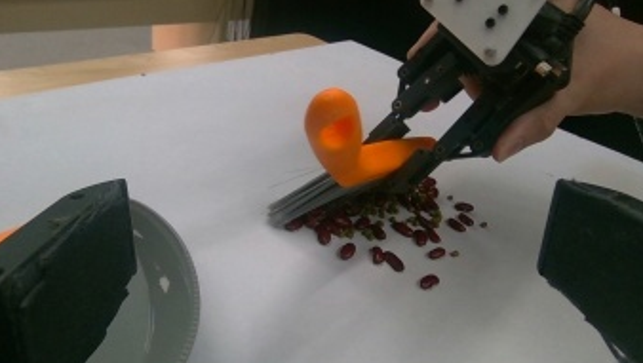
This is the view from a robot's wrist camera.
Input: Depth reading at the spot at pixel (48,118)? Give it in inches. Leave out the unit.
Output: 12.8
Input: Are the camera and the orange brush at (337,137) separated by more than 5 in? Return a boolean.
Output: true
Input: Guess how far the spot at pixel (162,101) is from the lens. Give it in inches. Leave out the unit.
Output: 15.4
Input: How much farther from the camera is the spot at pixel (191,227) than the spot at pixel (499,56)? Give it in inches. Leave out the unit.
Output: 2.5
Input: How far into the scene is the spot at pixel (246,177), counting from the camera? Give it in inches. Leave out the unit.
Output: 12.6
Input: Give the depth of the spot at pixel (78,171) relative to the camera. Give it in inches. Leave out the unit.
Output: 11.0
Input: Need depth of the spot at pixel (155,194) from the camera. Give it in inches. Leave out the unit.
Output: 11.0
